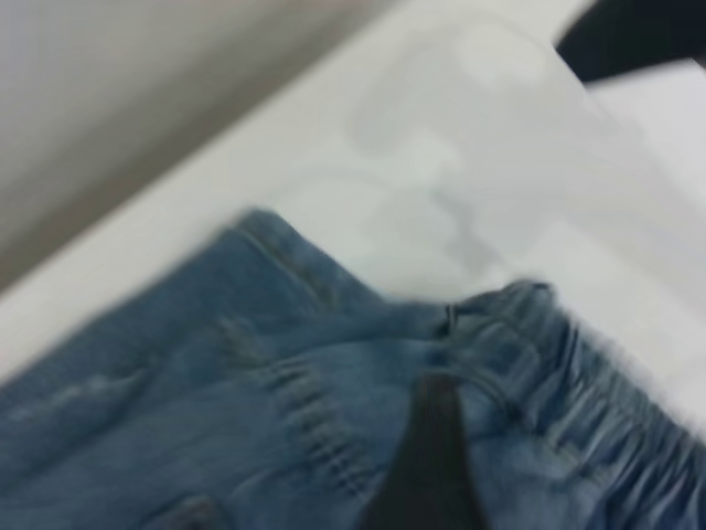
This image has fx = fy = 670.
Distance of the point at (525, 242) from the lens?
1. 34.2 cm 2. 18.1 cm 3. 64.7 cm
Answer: 1
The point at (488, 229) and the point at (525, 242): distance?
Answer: 2.0 cm.
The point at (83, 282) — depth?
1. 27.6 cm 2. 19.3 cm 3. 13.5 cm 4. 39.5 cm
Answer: 1
